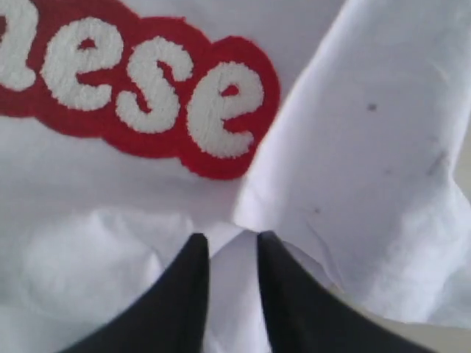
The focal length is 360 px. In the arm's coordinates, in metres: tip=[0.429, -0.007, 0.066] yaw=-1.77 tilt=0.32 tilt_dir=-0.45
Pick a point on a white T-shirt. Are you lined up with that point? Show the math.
White T-shirt: pixel (140, 104)
Where the gripper would land: (221, 217)
Gap right in the image ≈ -0.040 m
Gap up in the image ≈ 0.055 m
Image right, in the arm's axes = (cos(yaw), sin(yaw)) = (cos(-1.77), sin(-1.77)) = (-0.198, -0.980)
Image up, in the arm's axes = (-sin(yaw), cos(yaw)) = (0.980, -0.198)
Move = gap right · image right + gap up · image up = -0.040 · (-0.198, -0.980) + 0.055 · (0.980, -0.198) = (0.062, 0.028) m
Goal = tip + move = (0.429, -0.007) + (0.062, 0.028) = (0.491, 0.021) m
Length of the move = √(0.062² + 0.028²) = 0.068 m
Lined up (within 0.02 m)? 0.068 ≥ 0.02, so no
